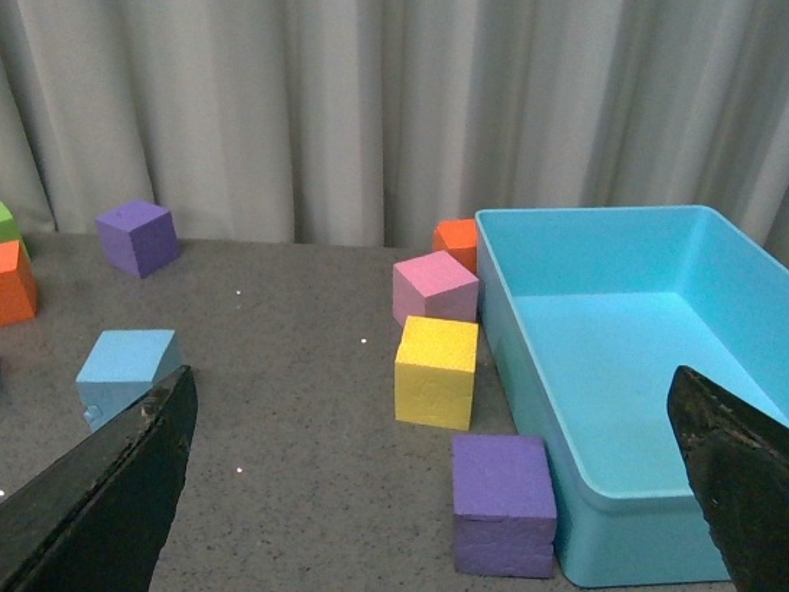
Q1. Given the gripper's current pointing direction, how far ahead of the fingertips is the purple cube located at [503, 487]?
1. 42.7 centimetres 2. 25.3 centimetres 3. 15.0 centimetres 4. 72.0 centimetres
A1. 3

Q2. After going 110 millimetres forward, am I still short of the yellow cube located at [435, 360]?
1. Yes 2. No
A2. 1

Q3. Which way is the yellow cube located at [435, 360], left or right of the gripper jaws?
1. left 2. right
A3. 2

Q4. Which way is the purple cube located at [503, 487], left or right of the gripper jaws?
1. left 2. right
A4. 2

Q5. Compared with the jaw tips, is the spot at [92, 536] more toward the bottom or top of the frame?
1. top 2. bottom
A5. 2

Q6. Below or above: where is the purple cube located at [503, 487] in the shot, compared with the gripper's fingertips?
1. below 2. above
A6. 1

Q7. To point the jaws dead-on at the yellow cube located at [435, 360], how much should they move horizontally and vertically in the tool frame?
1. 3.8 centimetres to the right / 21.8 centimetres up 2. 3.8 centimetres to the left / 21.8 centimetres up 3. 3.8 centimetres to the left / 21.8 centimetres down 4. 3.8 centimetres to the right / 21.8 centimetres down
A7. 4

